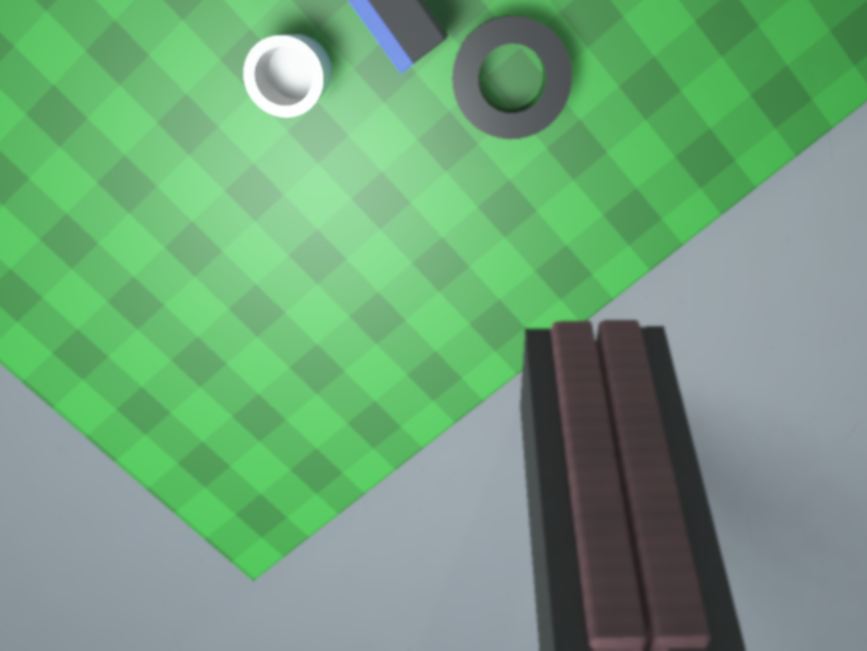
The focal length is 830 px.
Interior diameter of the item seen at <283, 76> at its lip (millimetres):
27
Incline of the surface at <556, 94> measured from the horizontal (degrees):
0
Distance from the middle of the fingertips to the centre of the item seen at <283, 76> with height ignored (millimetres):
103
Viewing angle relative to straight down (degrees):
22
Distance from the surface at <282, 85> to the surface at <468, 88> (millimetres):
92
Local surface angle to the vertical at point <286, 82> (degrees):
90
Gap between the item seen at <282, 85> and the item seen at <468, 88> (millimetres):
59
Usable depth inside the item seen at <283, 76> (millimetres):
27
